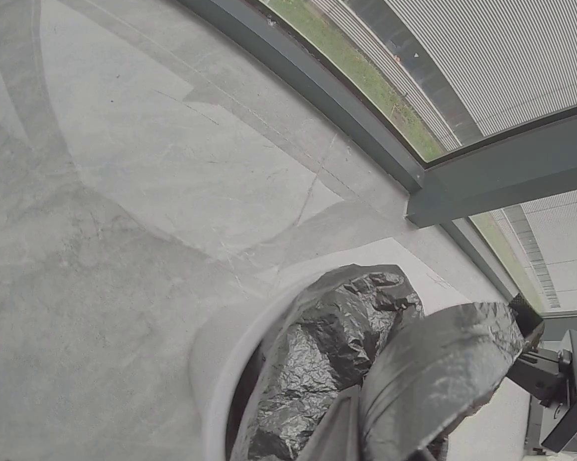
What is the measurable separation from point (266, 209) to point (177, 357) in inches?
10.03

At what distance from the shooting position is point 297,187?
473 millimetres

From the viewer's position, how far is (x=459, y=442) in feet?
1.907

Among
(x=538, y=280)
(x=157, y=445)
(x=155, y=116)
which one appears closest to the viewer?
(x=157, y=445)

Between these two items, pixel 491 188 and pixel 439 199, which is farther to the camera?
pixel 439 199

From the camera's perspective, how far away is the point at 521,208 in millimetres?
650

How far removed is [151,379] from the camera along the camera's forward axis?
0.293 meters

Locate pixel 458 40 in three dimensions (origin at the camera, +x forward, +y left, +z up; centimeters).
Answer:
(36.6, -29.5, 38.6)

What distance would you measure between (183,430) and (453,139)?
31.16 inches

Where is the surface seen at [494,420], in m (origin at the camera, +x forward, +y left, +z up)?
(0.716, -0.878, -0.865)

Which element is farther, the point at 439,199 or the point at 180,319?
the point at 439,199

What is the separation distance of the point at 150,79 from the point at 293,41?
289 mm

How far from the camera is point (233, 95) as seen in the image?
1.471 ft

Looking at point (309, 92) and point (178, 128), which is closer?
point (178, 128)

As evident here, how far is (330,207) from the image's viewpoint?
19.70 inches

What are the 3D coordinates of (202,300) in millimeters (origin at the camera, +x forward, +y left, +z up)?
(352, 121, -93)

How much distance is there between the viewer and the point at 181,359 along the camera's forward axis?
12.49 inches

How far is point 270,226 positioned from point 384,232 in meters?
0.282

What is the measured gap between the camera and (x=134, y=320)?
1.001ft

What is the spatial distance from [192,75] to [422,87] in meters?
0.460

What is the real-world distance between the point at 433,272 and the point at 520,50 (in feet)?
1.921

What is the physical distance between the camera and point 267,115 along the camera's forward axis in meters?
0.475

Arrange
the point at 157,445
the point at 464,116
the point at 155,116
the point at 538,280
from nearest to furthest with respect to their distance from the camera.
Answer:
the point at 157,445, the point at 155,116, the point at 464,116, the point at 538,280
